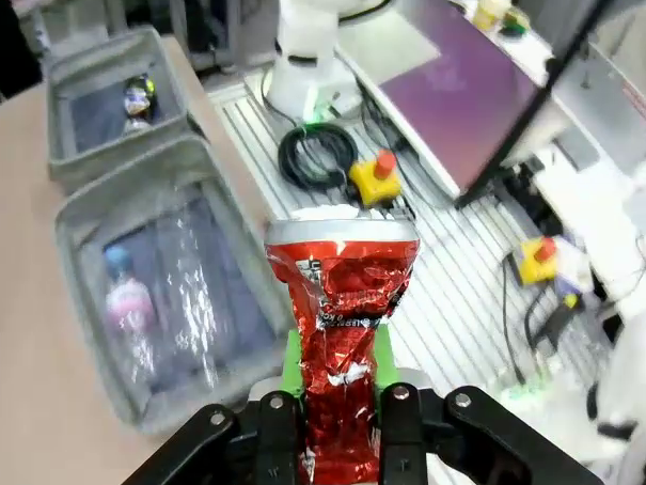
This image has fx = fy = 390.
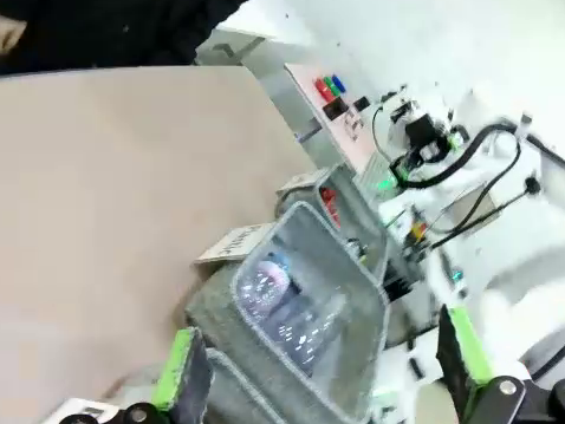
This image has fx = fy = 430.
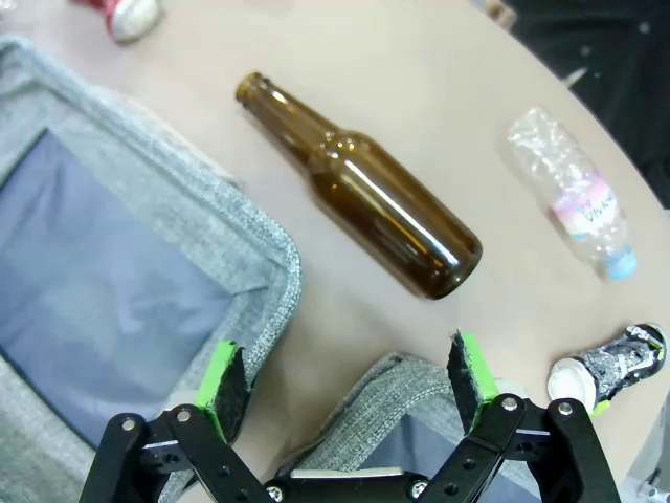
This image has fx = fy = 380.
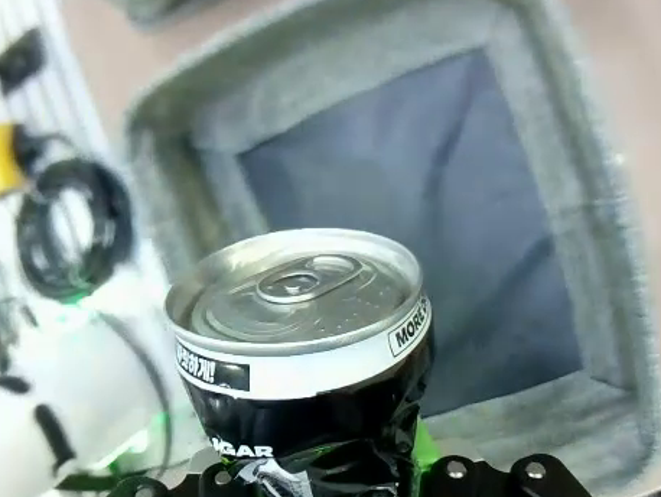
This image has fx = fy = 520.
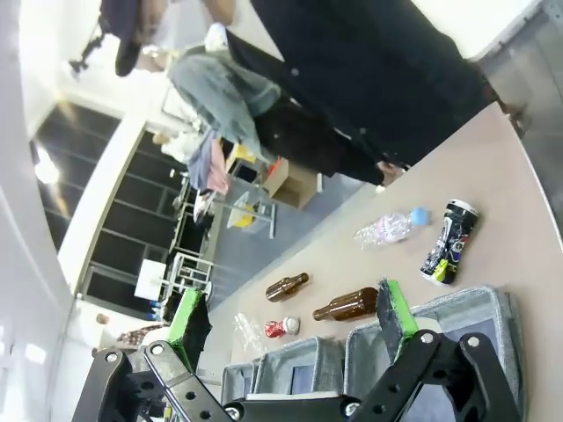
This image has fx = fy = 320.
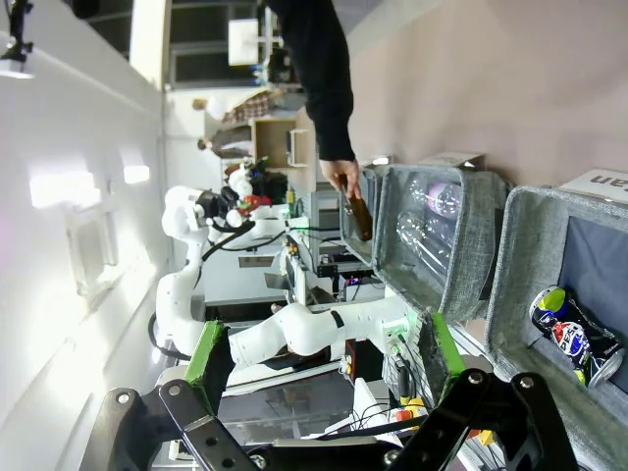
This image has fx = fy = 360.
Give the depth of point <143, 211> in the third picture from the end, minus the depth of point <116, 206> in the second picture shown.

-18.7 cm

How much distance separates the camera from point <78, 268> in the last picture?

230.3 cm

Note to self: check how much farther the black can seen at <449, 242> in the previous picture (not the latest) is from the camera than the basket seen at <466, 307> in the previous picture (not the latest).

6.0 cm

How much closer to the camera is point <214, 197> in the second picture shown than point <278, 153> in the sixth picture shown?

199.4 cm

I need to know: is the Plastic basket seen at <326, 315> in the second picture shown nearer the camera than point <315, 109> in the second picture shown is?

Yes

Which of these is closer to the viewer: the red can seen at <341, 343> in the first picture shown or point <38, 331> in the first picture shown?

The red can seen at <341, 343> in the first picture shown

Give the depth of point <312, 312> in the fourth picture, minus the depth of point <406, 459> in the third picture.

-14.0 cm

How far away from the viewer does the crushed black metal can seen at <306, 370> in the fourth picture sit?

9.7 cm

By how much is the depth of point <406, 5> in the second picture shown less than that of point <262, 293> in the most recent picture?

343.0 cm

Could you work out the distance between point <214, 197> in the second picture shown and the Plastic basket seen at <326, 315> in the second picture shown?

25.6 cm

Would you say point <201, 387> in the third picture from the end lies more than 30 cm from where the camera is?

No

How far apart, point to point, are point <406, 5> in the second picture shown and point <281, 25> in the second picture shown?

146.3 cm

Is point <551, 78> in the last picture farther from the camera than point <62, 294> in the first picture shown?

No

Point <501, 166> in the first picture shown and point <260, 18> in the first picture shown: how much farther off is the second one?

160.4 cm

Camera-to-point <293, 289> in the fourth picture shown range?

12.3 cm

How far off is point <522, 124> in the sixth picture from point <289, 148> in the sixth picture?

215.5 cm

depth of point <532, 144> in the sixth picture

40.1 cm

